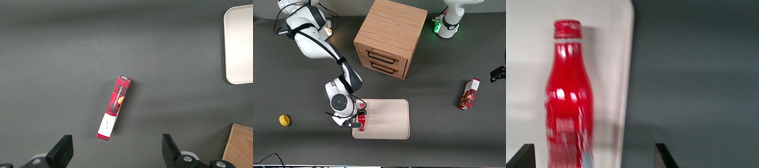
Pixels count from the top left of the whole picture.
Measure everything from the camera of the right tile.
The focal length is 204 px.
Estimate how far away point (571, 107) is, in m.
0.191
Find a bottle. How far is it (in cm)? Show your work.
Location: (568, 114)
Opposite edges: (546, 109), (593, 109)
Size in the image = 593 - 546 = 47 px
Actual size ≈ 4.7 cm
Depth = focal length × actual size / size in the image = 204 × 4.7 / 47 = 20.4 cm
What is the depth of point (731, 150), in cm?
25.5
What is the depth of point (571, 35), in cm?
19.8
